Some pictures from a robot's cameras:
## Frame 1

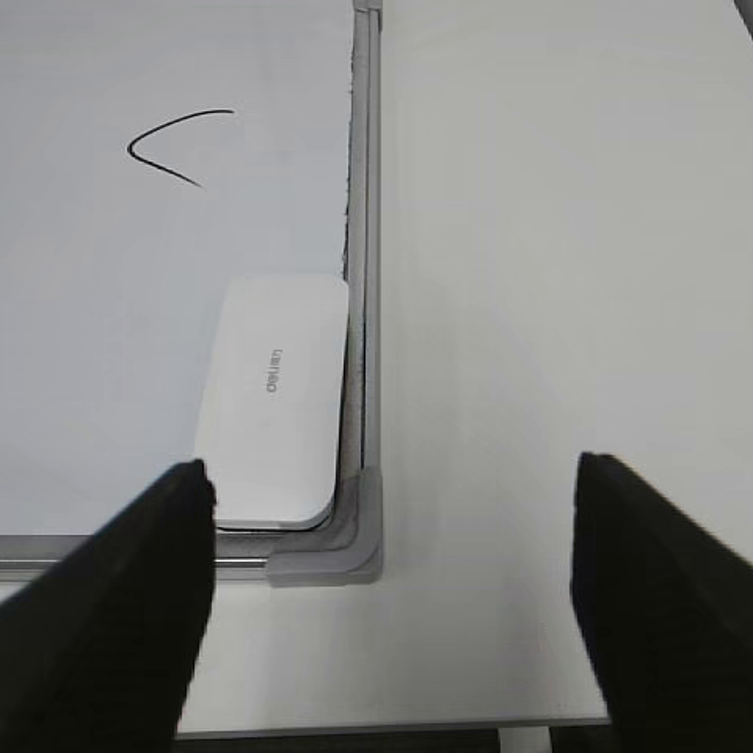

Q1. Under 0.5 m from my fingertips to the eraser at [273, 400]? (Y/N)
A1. Y

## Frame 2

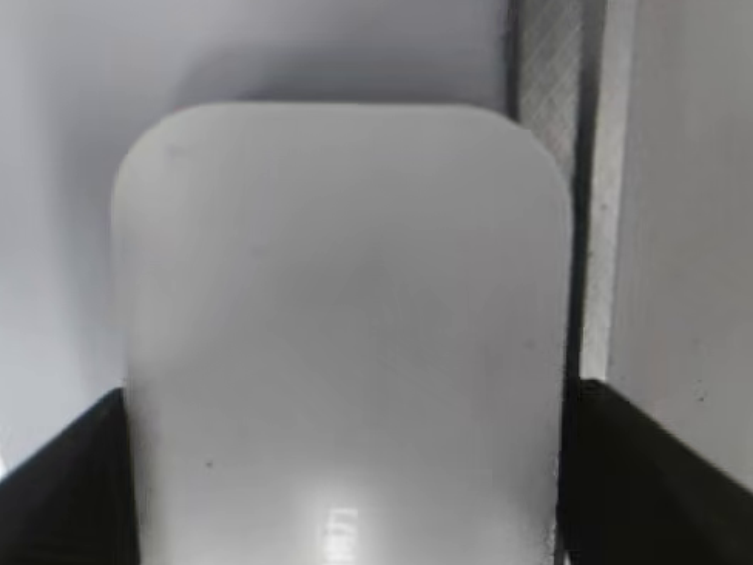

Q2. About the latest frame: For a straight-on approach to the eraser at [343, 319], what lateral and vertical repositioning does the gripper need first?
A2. left 0.002 m, then up 0.026 m

